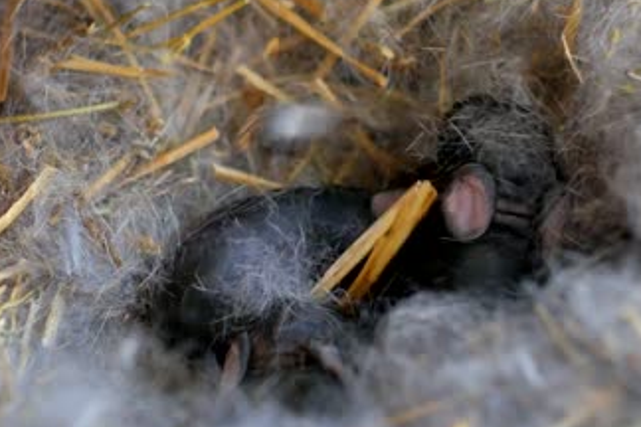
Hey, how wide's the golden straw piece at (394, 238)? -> 0.004m or so.
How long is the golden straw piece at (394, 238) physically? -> About 0.030m, I think.
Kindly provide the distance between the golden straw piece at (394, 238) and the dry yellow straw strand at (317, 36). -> It's about 0.064m.
